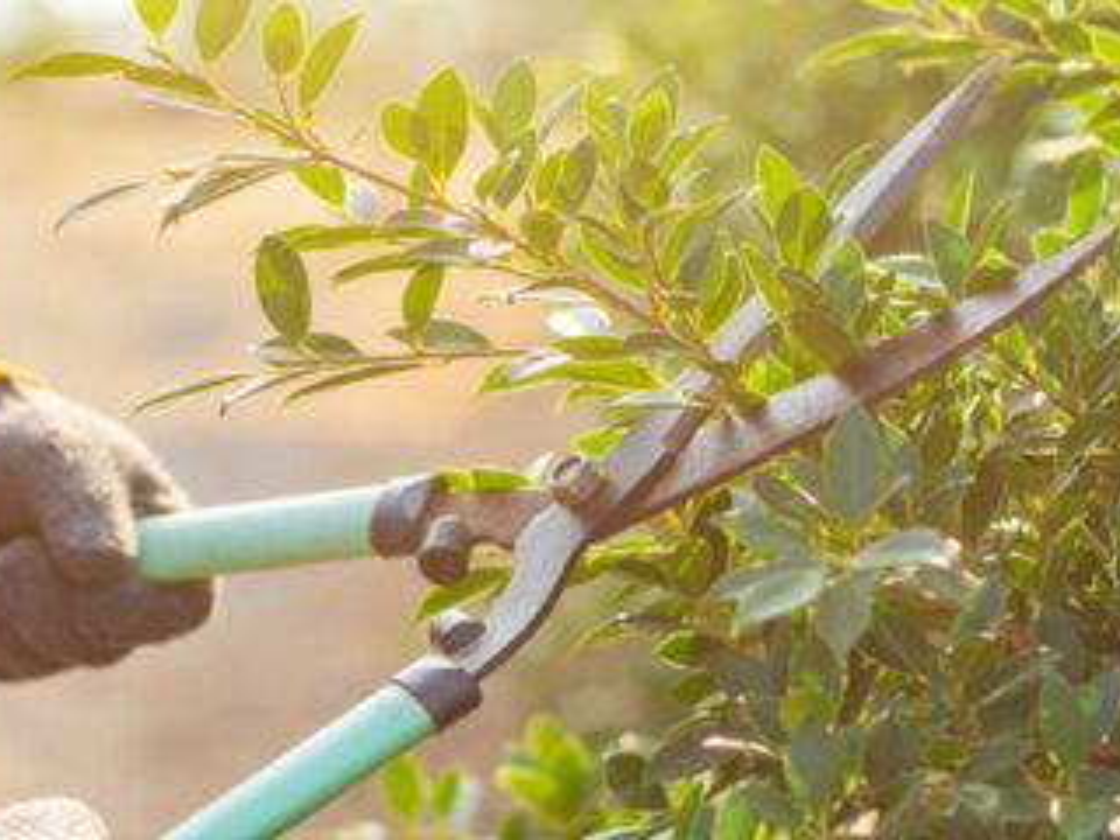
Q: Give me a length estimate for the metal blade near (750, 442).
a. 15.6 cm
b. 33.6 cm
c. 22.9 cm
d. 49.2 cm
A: c. 22.9 cm
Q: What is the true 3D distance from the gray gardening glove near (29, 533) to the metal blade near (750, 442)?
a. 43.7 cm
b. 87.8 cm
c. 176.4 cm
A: a. 43.7 cm
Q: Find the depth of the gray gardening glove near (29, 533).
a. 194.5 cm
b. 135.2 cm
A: b. 135.2 cm
